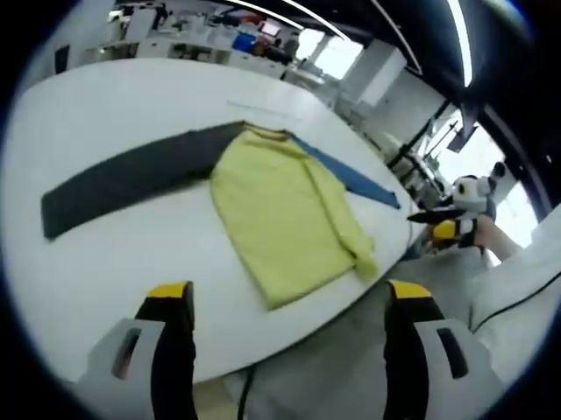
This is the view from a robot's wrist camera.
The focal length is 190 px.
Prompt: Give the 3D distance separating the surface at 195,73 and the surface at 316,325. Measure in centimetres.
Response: 89.9 cm

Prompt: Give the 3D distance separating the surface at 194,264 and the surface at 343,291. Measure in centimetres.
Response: 21.2 cm

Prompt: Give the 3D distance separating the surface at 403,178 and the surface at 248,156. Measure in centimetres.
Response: 189.7 cm

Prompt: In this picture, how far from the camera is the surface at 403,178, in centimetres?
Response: 170.4 cm

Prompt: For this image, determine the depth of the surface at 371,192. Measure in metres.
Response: 0.522 m

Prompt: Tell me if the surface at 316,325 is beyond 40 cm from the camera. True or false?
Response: false

